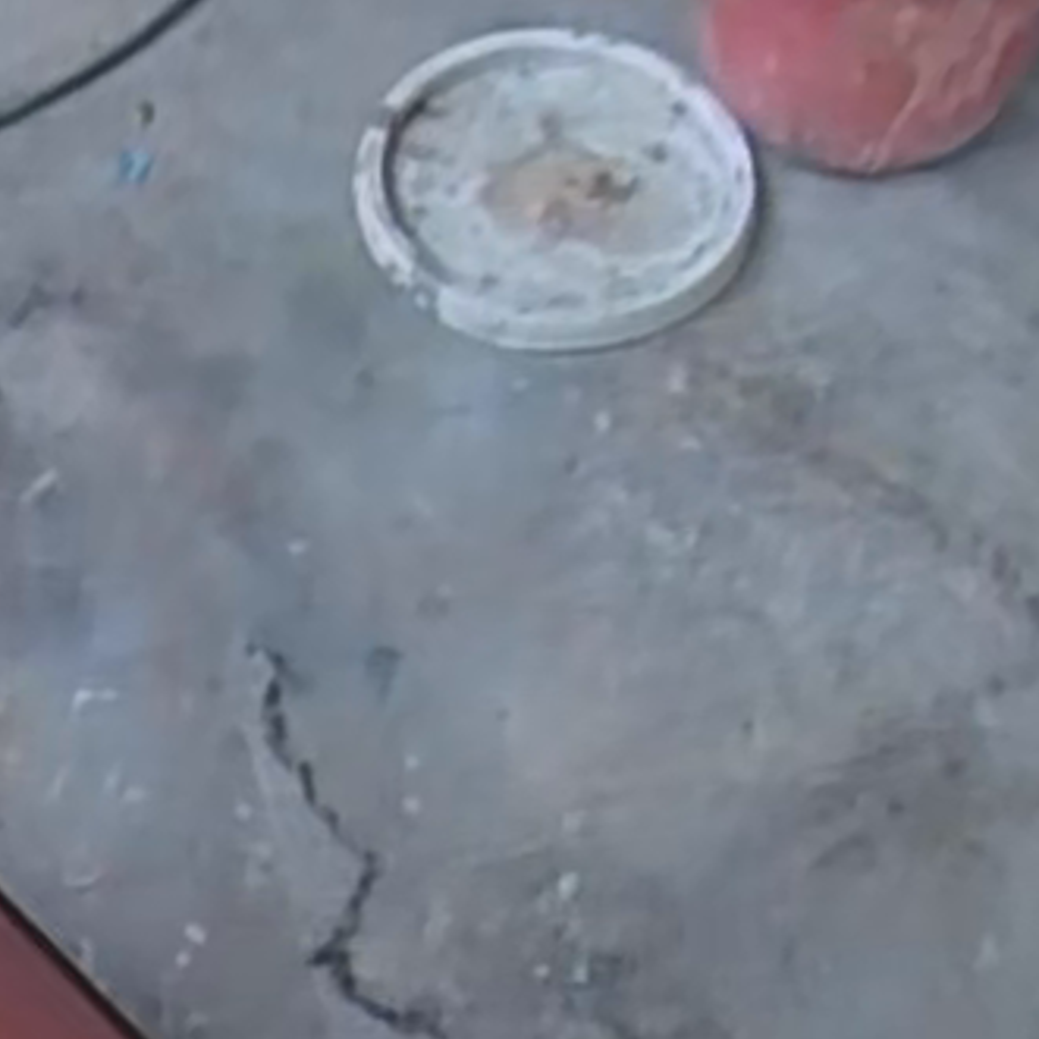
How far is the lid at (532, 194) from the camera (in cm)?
110.8
